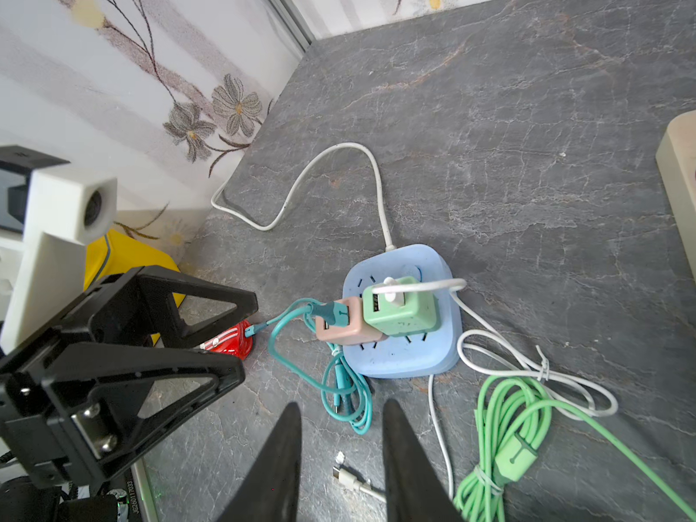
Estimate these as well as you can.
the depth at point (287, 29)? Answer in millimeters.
That's 614 millimeters.
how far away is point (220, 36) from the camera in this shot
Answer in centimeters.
About 54.0 centimeters.
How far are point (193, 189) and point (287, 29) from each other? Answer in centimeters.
37.7 centimeters or so.
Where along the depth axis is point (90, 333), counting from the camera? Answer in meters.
Its depth is about 0.143 meters.
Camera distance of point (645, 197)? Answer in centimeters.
Its depth is about 21.1 centimeters.
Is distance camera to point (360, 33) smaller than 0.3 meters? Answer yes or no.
No
